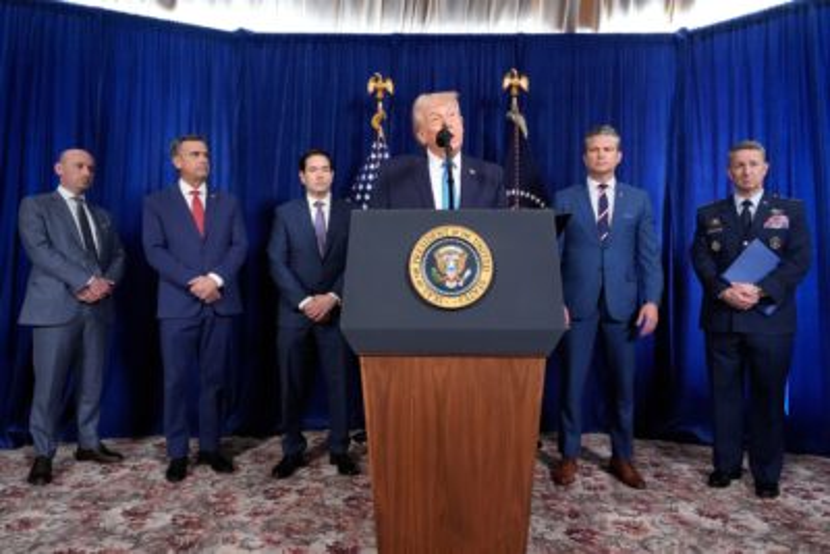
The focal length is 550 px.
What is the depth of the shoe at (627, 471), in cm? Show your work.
Edges: (610, 458), (645, 488)
Actual size across the view ~ 23.2 cm
Apparent size = sqrt((645 - 610)**2 + (488 - 458)**2) = 46 px
Depth = focal length * actual size / apparent size = 550 * 23.2 / 46 = 277.4 cm
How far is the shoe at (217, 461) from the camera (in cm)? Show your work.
Edges: (196, 453), (235, 468)
Actual size across the view ~ 22.8 cm
Apparent size = sqrt((235 - 196)**2 + (468 - 453)**2) = 42 px
Depth = focal length * actual size / apparent size = 550 * 22.8 / 42 = 298.6 cm
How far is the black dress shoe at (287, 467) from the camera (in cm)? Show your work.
Edges: (273, 477), (304, 453)
Actual size across the view ~ 21.5 cm
Apparent size = sqrt((304 - 273)**2 + (477 - 453)**2) = 39 px
Depth = focal length * actual size / apparent size = 550 * 21.5 / 39 = 303.2 cm
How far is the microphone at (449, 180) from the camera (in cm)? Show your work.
Edges: (443, 124), (447, 208)
Actual size across the view ~ 32.3 cm
Apparent size = sqrt((447 - 443)**2 + (208 - 124)**2) = 84 px
Depth = focal length * actual size / apparent size = 550 * 32.3 / 84 = 211.5 cm
